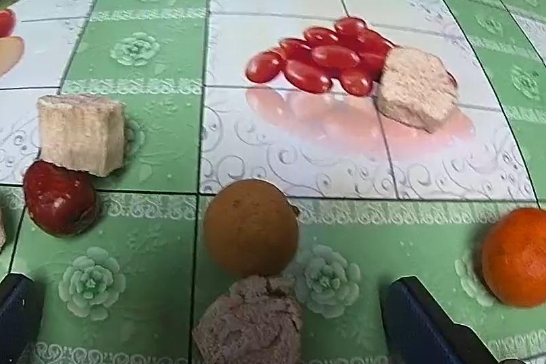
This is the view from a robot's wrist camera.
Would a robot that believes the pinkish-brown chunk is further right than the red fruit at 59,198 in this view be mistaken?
no
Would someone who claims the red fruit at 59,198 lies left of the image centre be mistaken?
no
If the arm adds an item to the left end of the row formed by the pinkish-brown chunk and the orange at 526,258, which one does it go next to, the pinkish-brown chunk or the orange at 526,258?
the pinkish-brown chunk
